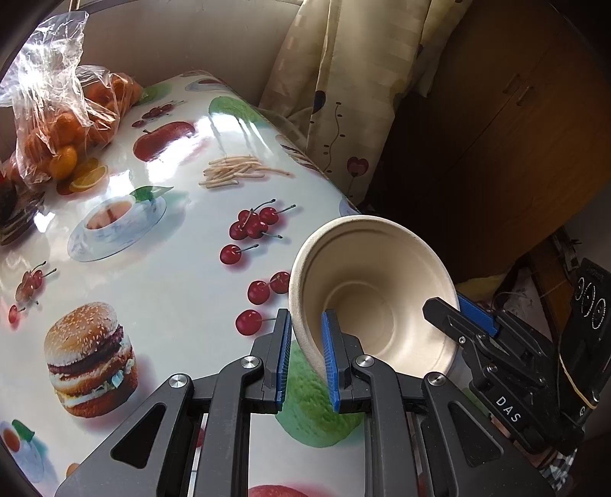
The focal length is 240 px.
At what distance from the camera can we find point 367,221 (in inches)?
6.39

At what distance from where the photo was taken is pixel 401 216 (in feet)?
2.71

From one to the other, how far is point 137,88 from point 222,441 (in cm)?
43.2

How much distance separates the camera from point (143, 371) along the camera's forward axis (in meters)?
0.12

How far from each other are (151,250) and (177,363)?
0.09 meters

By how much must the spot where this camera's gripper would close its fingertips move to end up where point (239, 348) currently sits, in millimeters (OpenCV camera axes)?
(-46, 31, 24)

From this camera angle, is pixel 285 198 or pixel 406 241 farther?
pixel 285 198

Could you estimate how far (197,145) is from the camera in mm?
231

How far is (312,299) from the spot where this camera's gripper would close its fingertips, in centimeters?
2.2

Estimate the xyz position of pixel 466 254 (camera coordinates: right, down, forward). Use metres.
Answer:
(0.594, -0.009, 0.713)

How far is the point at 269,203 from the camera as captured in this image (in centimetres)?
22.0

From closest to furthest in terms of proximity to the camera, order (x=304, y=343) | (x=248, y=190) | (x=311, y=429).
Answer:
(x=304, y=343)
(x=311, y=429)
(x=248, y=190)

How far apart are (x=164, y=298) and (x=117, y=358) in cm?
6.2

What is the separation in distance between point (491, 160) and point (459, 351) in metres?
0.65

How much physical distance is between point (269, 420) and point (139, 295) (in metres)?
0.13

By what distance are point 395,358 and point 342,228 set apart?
0.11 m

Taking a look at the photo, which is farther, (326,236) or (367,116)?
(367,116)

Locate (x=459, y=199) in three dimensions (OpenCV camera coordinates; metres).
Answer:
(0.527, -0.193, 0.652)

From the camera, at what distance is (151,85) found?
0.916 feet

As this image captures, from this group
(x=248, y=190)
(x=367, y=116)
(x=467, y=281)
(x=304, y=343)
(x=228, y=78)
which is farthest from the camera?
(x=467, y=281)

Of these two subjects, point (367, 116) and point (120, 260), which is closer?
point (120, 260)

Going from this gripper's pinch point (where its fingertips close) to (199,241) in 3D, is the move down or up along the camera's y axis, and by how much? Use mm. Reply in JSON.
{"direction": "up", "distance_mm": 47}

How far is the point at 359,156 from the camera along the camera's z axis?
0.41 metres

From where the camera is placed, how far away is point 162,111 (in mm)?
249

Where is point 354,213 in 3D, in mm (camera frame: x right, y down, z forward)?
(56, -48, 251)

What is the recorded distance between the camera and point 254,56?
394 mm

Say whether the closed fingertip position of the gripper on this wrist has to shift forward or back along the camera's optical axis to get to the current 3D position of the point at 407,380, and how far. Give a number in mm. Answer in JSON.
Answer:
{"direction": "back", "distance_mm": 58}
